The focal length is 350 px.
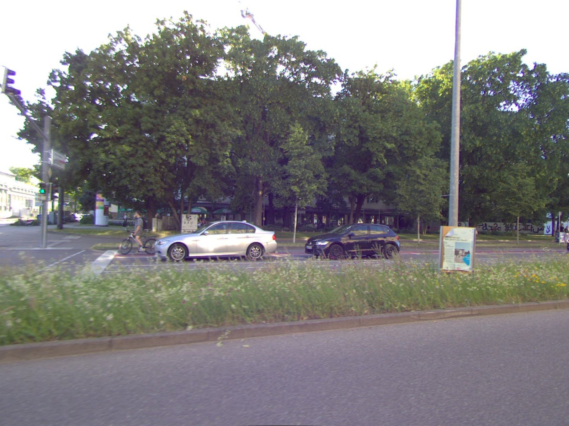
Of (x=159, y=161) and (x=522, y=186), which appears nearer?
(x=159, y=161)

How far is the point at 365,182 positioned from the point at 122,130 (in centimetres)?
1716

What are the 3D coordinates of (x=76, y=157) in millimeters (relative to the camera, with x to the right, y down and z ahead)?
(-12713, -3287, 21434)

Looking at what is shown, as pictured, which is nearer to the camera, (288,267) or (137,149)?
(288,267)

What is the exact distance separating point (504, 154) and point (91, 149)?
115ft

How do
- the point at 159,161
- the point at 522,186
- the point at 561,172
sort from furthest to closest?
the point at 561,172
the point at 522,186
the point at 159,161

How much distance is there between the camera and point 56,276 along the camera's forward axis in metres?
5.67

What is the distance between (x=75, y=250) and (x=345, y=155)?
21.9 metres

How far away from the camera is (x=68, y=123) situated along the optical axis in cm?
2070

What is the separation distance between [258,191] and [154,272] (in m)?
23.7

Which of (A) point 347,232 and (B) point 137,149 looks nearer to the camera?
(A) point 347,232

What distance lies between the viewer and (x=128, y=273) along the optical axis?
19.3 ft

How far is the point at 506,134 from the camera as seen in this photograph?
32.5m

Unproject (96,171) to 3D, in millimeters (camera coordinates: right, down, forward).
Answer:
(-11847, -2494, 22040)

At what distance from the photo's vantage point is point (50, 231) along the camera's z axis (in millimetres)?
24883

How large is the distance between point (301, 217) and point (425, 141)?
45.6 metres

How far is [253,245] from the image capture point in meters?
12.9

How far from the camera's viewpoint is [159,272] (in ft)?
19.5

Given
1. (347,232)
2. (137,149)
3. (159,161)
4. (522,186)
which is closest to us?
(347,232)

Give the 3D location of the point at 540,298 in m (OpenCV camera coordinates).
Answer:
(4.42, 1.41, 6.06)

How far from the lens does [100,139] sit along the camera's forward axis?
22873mm

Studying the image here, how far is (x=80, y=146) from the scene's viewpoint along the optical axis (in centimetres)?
2228

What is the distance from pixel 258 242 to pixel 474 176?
92.0 feet
